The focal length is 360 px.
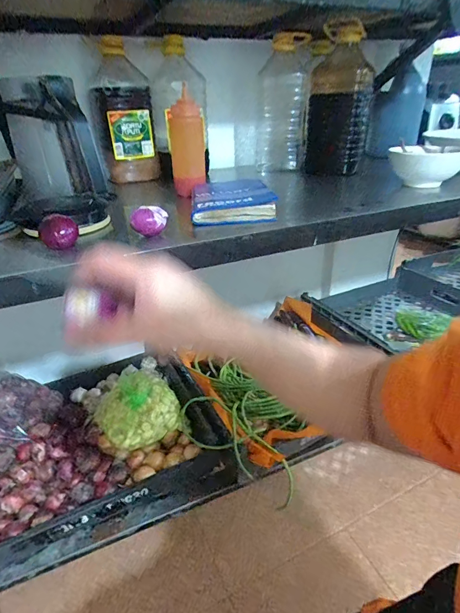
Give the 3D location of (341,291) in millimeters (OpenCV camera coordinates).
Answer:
(489, -64, 1575)

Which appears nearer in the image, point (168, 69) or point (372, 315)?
point (168, 69)

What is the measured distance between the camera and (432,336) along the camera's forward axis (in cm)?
128.4

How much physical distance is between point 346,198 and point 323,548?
98.8 centimetres

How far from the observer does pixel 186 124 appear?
706 millimetres

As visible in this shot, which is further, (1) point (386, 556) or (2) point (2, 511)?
(1) point (386, 556)

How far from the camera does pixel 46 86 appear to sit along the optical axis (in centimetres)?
60.3

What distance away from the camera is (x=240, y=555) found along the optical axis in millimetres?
1052

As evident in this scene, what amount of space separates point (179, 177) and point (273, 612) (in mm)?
1100

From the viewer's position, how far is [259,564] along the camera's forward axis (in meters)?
1.025

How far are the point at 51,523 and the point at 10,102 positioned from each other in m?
0.781

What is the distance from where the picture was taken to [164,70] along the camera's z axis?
996mm

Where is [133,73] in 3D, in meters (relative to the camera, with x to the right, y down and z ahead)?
(-0.248, -0.599, 0.922)

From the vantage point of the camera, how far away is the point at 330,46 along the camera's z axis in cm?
115.1

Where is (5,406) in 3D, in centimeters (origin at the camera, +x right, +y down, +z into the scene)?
(-55.3, 24.7, 88.5)

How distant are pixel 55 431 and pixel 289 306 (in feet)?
2.721

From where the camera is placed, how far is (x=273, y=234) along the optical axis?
525 mm

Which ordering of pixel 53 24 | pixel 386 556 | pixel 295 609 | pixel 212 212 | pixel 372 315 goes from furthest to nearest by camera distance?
1. pixel 372 315
2. pixel 386 556
3. pixel 295 609
4. pixel 53 24
5. pixel 212 212

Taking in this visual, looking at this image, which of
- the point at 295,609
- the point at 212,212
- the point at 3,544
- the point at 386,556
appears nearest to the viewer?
the point at 212,212

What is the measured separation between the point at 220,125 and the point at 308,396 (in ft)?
3.531

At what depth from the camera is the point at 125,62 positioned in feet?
2.975

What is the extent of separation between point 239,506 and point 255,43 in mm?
1356

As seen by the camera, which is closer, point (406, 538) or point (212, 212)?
point (212, 212)
